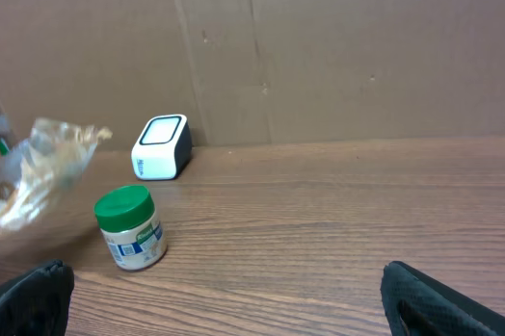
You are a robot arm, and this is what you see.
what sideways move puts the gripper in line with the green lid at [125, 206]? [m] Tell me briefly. 0.122 m to the left or so.
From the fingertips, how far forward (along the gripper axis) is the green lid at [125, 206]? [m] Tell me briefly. 0.225 m more.
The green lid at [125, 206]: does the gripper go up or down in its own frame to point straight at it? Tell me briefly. It's down.
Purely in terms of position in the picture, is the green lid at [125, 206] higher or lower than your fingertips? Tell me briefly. The green lid at [125, 206] is higher in the picture.
